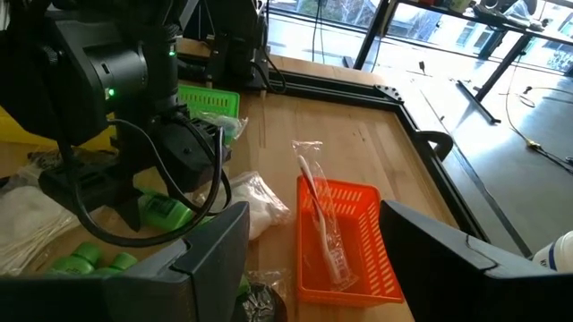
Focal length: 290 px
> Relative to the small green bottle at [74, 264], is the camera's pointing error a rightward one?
yes
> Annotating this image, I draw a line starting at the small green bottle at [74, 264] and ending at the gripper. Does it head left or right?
right
